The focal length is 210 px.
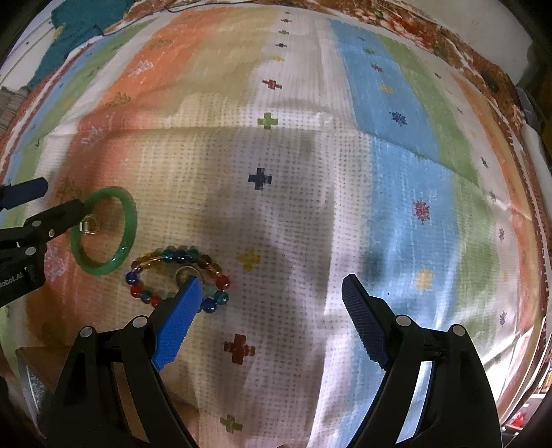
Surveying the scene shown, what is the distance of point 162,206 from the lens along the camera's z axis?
13.9 centimetres

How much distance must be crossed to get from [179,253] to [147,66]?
265 mm

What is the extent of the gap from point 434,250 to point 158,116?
0.911 feet

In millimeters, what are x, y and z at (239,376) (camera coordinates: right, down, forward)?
(-23, 94, 107)

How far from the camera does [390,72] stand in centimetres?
22.1

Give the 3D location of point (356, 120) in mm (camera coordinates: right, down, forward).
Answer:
(76, -99, 173)

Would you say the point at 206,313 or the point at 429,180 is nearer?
the point at 206,313

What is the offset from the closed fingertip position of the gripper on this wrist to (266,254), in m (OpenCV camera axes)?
(-0.007, -0.018, 0.004)

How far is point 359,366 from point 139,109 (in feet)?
0.981

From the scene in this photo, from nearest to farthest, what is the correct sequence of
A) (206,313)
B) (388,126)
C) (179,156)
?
1. (206,313)
2. (179,156)
3. (388,126)

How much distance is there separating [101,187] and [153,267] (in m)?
0.093

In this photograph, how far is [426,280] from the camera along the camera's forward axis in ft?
0.453

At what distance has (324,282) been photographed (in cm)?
13.0

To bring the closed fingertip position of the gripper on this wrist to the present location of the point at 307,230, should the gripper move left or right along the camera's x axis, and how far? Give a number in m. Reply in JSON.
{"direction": "right", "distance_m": 0.020}

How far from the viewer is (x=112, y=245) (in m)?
0.128

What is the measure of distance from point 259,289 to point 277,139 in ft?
0.361

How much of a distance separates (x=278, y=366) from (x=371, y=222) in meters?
0.116

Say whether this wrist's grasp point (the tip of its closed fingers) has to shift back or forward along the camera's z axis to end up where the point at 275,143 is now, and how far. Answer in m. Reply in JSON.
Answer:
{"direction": "forward", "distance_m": 0.025}

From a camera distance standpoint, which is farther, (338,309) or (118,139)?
(118,139)

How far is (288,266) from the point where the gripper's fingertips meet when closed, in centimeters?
1.3

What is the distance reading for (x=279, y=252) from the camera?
134 millimetres

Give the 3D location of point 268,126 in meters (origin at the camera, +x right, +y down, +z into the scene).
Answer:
(-0.005, -0.080, 0.159)

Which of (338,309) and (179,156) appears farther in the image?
(179,156)

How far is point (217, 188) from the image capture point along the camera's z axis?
0.144 m

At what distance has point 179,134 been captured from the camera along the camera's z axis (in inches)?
6.08

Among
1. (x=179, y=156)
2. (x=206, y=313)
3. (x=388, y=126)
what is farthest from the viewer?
(x=388, y=126)

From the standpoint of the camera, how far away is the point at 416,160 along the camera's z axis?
0.532ft
